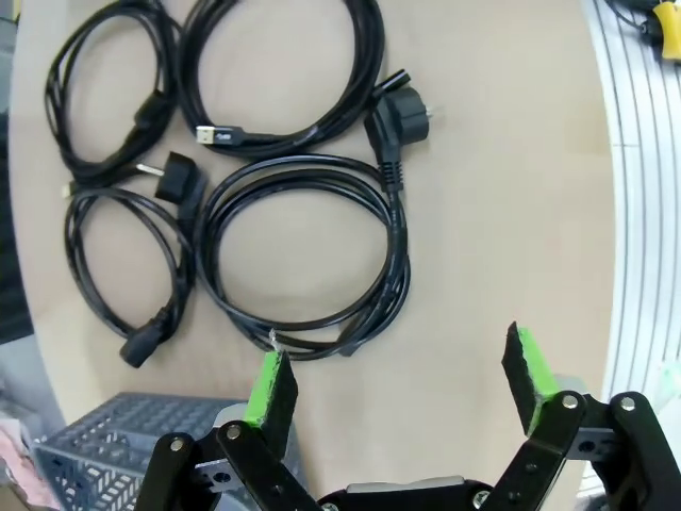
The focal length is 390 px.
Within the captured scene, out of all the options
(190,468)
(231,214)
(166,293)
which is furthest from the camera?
(166,293)

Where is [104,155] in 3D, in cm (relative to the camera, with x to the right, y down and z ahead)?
(-21.7, -9.7, 29.9)

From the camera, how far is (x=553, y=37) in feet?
0.759

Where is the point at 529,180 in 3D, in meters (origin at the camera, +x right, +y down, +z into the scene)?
(0.137, -0.059, 0.256)

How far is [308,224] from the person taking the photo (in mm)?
284

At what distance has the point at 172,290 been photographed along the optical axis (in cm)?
29.0

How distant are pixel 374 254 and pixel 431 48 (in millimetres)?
160

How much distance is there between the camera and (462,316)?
0.280 meters

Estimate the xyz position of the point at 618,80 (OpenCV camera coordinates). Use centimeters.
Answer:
(33.4, -21.9, 34.3)

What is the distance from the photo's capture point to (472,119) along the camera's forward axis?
25.4 centimetres

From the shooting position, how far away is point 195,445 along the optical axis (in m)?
0.093

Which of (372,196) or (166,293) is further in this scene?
(166,293)

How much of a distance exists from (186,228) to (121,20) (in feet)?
0.733

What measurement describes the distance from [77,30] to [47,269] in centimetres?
25.2

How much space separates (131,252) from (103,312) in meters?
0.071

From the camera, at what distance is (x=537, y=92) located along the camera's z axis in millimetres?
243

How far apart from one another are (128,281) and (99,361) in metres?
0.107

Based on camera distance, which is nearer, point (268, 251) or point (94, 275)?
point (268, 251)

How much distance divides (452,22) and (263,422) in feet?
0.931

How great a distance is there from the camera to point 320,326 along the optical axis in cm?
27.2

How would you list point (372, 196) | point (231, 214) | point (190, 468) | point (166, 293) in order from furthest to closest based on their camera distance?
point (166, 293), point (231, 214), point (372, 196), point (190, 468)

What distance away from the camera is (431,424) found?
11.82 inches

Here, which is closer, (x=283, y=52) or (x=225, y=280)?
(x=283, y=52)
